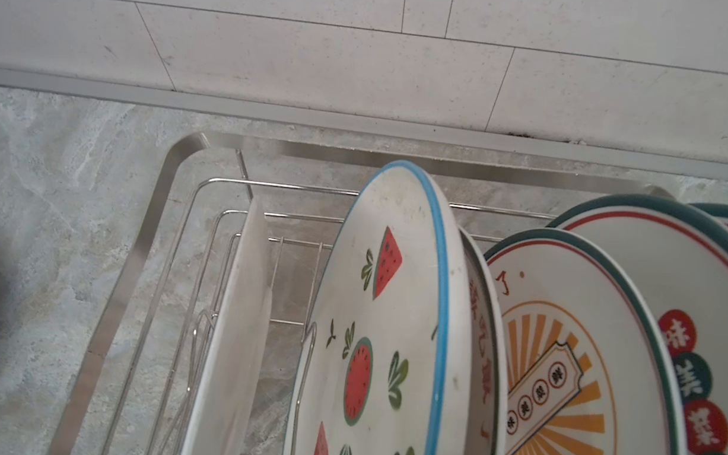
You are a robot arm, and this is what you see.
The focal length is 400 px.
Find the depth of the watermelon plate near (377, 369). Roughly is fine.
16 cm.
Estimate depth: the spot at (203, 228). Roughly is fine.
35 cm.
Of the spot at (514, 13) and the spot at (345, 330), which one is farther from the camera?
The spot at (514, 13).
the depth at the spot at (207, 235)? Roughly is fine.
35 cm.
